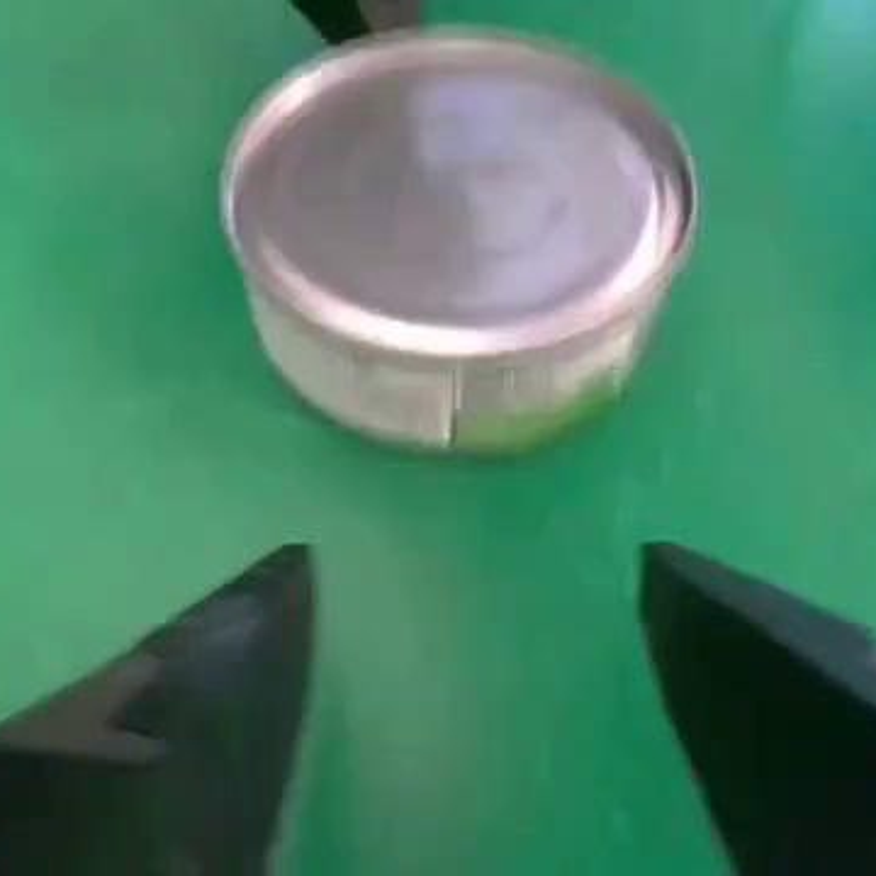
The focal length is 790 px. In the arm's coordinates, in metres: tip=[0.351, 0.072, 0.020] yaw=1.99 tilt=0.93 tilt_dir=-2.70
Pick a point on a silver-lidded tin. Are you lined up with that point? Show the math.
Silver-lidded tin: pixel (461, 183)
Going straight down, the gripper lands at: (476, 648)
Error right in the image ≈ -0.001 m
Error up in the image ≈ 0.072 m
Image right, in the arm's axes = (cos(yaw), sin(yaw)) = (cos(1.99), sin(1.99)) = (-0.407, 0.913)
Image up, in the arm's axes = (-sin(yaw), cos(yaw)) = (-0.913, -0.407)
Move = error right * image right + error up * image up = -0.001 * (-0.407, 0.913) + 0.072 * (-0.913, -0.407) = (-0.065, -0.030) m
Target = tip + move = (0.351, 0.072) + (-0.065, -0.030) = (0.286, 0.042) m
Length of the move = sqrt((-0.065)^2 + (-0.030)^2) = 0.072 m
Lined up (within 0.02 m)? 0.072 >= 0.02, so no
